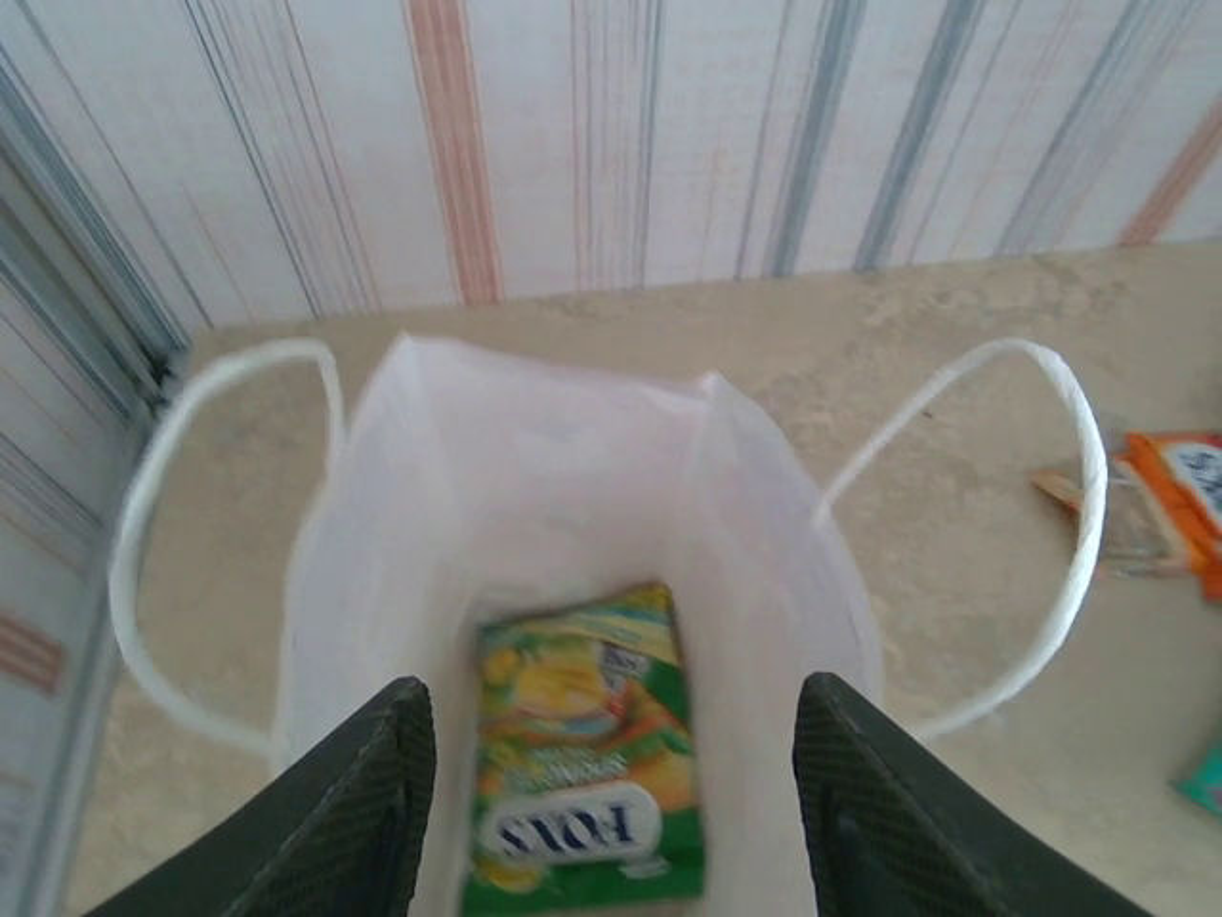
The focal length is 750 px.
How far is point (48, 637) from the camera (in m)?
0.50
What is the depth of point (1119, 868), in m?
0.41
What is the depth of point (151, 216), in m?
0.54
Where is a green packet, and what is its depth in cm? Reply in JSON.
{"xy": [592, 839], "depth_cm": 38.7}
